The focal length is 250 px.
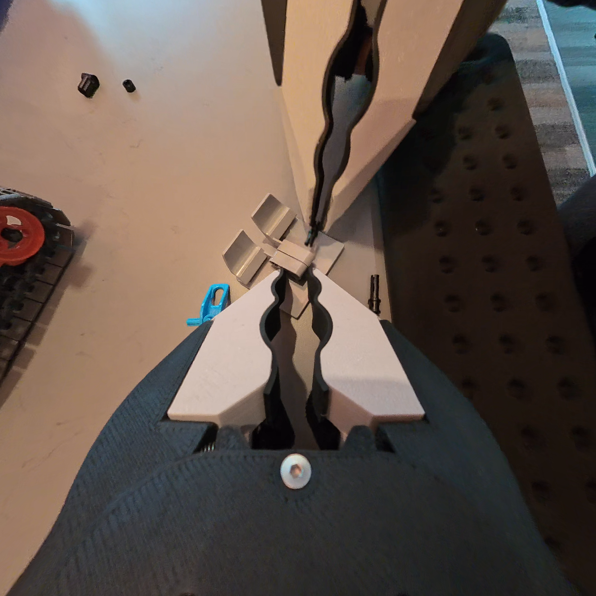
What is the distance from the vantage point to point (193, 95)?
0.624 ft

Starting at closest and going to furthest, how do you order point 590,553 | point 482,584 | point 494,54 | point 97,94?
point 482,584, point 590,553, point 494,54, point 97,94

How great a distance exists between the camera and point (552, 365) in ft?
0.41

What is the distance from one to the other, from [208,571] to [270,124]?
0.731ft

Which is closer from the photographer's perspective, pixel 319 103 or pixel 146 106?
pixel 319 103

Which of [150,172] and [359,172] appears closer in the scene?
[359,172]

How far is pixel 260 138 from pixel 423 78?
11.7cm

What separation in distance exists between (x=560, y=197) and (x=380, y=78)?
1.95 metres

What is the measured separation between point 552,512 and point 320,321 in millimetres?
132

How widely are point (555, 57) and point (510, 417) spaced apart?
262.6 centimetres

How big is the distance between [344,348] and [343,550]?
4.9 cm

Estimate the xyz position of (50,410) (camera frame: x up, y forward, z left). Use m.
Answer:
(-0.064, 0.142, 0.141)

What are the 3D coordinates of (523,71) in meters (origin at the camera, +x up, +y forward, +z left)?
(1.408, 1.555, -1.401)

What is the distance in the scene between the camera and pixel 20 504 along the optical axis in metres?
0.13

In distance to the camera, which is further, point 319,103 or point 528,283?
point 528,283

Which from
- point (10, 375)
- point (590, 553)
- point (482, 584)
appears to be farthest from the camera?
point (10, 375)

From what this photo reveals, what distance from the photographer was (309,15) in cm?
9.5

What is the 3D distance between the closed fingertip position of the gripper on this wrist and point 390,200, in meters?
0.07

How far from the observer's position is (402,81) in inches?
3.88

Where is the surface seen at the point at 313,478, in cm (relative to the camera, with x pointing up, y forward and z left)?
(-3.5, 4.8, -0.3)

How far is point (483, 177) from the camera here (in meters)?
0.15

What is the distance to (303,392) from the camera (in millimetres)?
142

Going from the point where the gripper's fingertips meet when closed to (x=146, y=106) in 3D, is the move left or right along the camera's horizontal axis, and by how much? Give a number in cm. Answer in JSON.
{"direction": "left", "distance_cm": 11.4}

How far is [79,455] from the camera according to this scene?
137mm

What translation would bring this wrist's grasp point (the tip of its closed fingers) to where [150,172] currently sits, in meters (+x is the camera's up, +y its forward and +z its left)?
(0.073, 0.025, 0.104)

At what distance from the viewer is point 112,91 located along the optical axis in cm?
19.3

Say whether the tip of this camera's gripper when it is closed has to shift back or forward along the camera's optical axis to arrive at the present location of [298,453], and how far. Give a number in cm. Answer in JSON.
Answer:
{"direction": "back", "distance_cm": 10.0}
